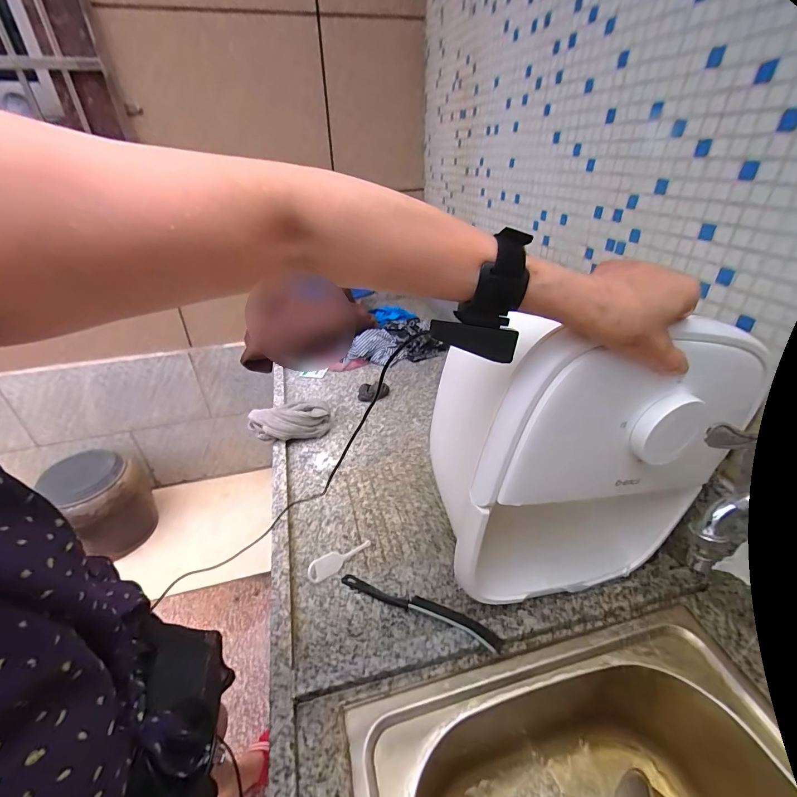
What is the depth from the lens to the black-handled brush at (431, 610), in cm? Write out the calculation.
Edge pixels: (345, 574), (502, 645)
Actual span across the line of sight ≈ 22.9 cm
Apparent span = √((502 - 345)² + (645 - 574)²) = 172 px
Focal length ≈ 390 px
Distance = focal length · actual span / apparent span = 390 · 22.9 / 172 = 51.9 cm
